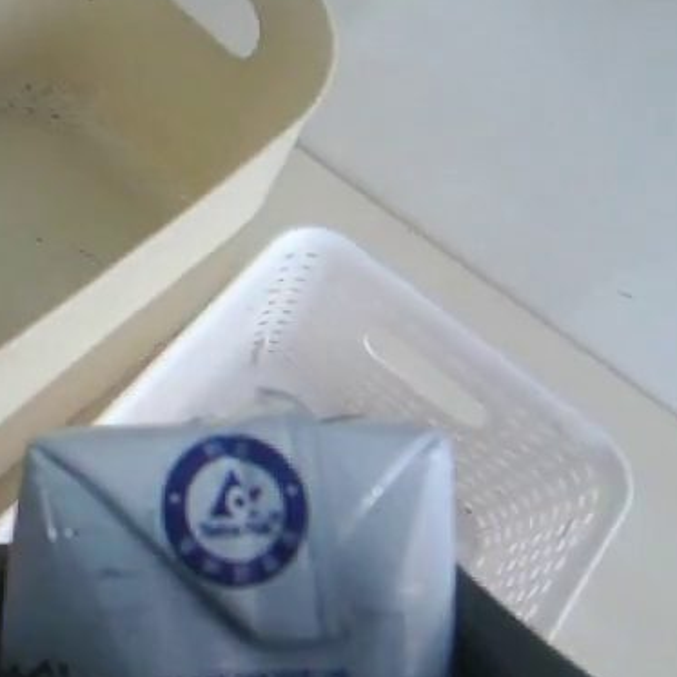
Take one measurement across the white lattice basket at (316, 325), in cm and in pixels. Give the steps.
Actual size ≈ 14.9 cm
Edges: (199, 318), (620, 519)
Size in the image = √((620 − 199)² + (519 − 318)²) = 467 px
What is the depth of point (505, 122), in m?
0.36
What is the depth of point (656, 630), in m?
0.37
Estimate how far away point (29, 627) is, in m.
0.09
